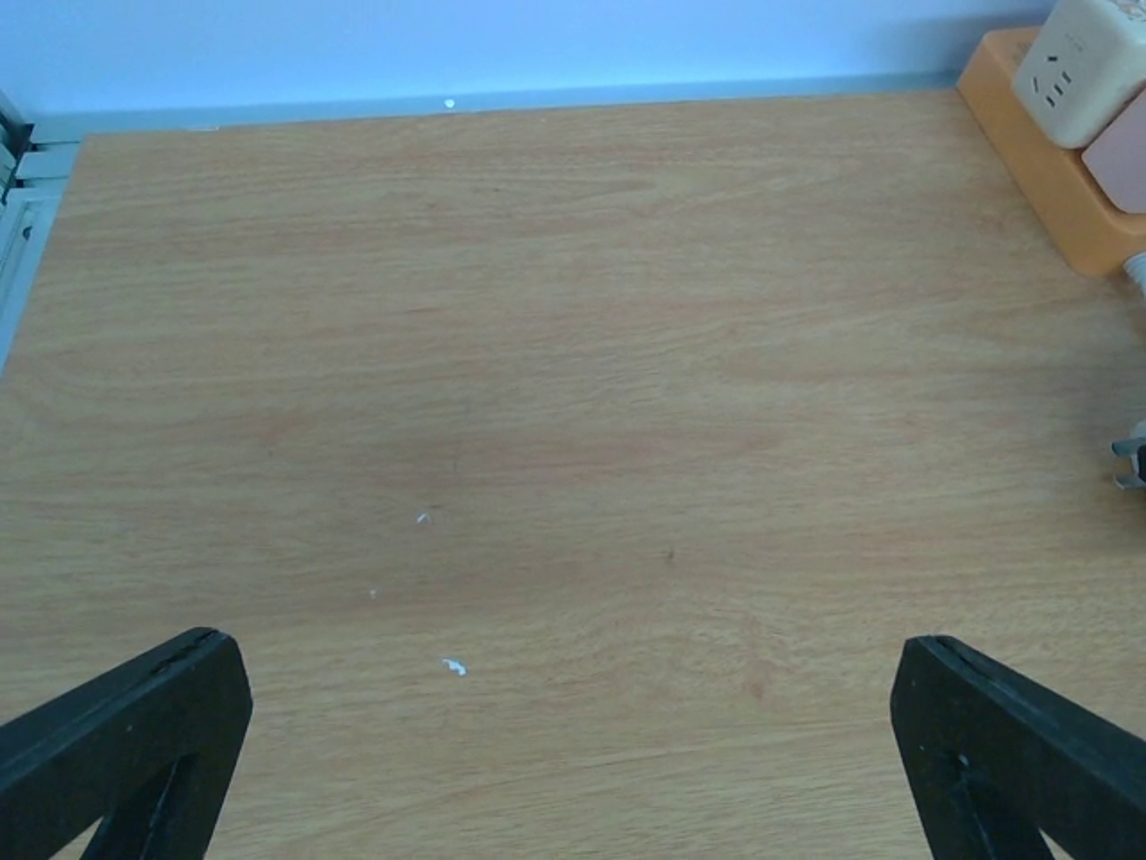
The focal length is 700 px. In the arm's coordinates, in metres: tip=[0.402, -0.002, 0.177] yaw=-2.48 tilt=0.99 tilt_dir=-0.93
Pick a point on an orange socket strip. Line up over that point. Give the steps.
Orange socket strip: pixel (1096, 233)
Going straight down, the gripper lands at: (555, 773)
Offset right in the image ≈ 0.255 m
Offset up in the image ≈ 0.238 m
Image right, in the arm's axes = (cos(yaw), sin(yaw)) = (cos(-2.48), sin(-2.48)) = (-0.789, -0.614)
Image up, in the arm's axes = (-sin(yaw), cos(yaw)) = (0.614, -0.789)
Move = offset right × image right + offset up × image up = 0.255 × (-0.789, -0.614) + 0.238 × (0.614, -0.789) = (-0.055, -0.344) m
Goal = tip + move = (0.402, -0.002) + (-0.055, -0.344) = (0.347, -0.346) m
Length of the move = √((-0.055)² + (-0.344)²) = 0.348 m
Already lined up (within 0.02 m)? 0.348 ≥ 0.02, so no
